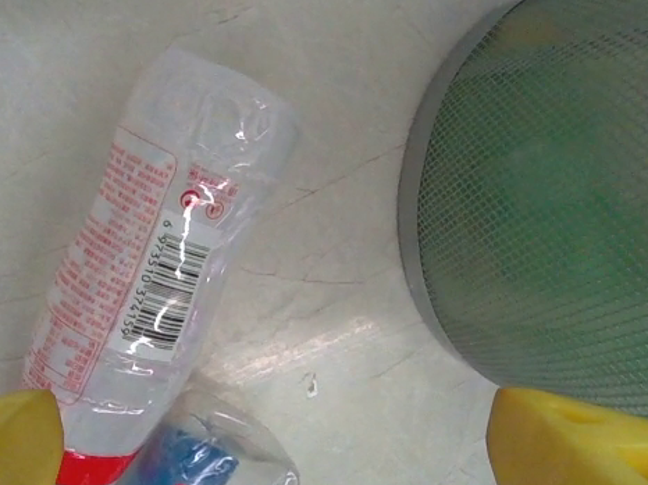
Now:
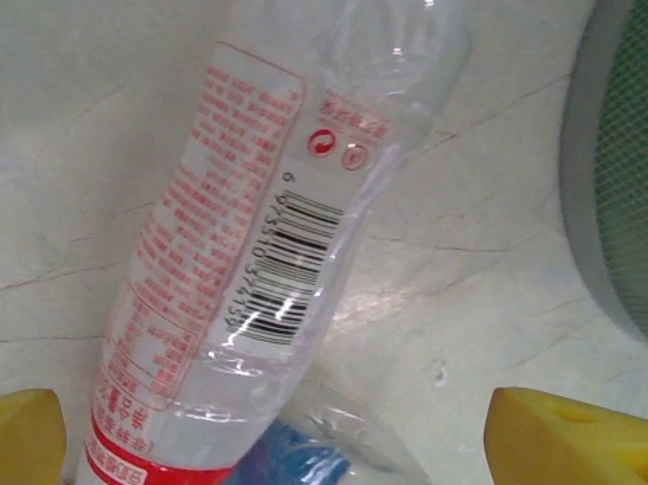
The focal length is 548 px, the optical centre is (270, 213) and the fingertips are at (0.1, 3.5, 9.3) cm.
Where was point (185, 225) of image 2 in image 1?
[92, 260]
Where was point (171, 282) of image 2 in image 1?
[80, 303]
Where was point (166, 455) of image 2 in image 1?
[77, 443]
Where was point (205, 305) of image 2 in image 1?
[105, 319]
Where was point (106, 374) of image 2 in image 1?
[26, 379]
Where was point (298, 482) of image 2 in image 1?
[183, 466]
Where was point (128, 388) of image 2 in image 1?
[45, 388]
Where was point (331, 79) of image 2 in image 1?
[195, 156]
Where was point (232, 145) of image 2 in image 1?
[127, 200]
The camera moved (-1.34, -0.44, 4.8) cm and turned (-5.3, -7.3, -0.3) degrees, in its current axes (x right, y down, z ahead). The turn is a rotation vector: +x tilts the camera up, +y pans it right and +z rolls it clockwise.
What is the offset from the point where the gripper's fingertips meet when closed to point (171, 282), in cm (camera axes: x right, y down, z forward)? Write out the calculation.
In image 1: (80, 303)
Lens distortion: small
Corrected for the turn = (80, 303) rotated by (5.3, 7.3, 0.3) degrees = (157, 249)
Shift in y = 249 - 282 = -33 px
Pixels from centre = 249 - 213 = 36 px
Depth = (focal length * move down - pixels from centre * move ahead) / shift = (548 * (-0.44) - 36 * 4.8) / (-33) = (-241.12 - 172.8) / (-33) = -413.92 / (-33) = 12.5 cm
Right of the camera = (x - centre x) * depth / focal length = (171 - 270) * 12.5 / 548 = -2.3 cm
Down from the camera = (y - centre y) * depth / focal length = (282 - 213) * 12.5 / 548 = 1.6 cm
From the fingertips = (right, down, depth) - fingertips = (-2.3, 1.6, 12.5) - (0.1, 3.5, 9.3) = (-2.4, -1.9, 3.2) cm
Between the fingers? no
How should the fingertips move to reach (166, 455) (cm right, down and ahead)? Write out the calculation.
In image 1: (77, 443)
Lens distortion: small
Corrected for the turn = (77, 443) rotated by (5.3, 7.3, 0.3) degrees = (156, 378)
Shift in y = 378 - 455 = -77 px
Pixels from centre = 378 - 213 = 165 px
Depth = (focal length * move down - pixels from centre * move ahead) / shift = (548 * (-0.44) - 165 * 4.8) / (-77) = (-241.12 - 792) / (-77) = -1033.12 / (-77) = 13.4 cm
Right of the camera = (x - centre x) * depth / focal length = (166 - 270) * 13.4 / 548 = -2.5 cm
Down from the camera = (y - centre y) * depth / focal length = (455 - 213) * 13.4 / 548 = 5.9 cm
From the fingertips = (right, down, depth) - fingertips = (-2.5, 5.9, 13.4) - (0.1, 3.5, 9.3) = (-2.6, 2.4, 4.1) cm
Between the fingers? no
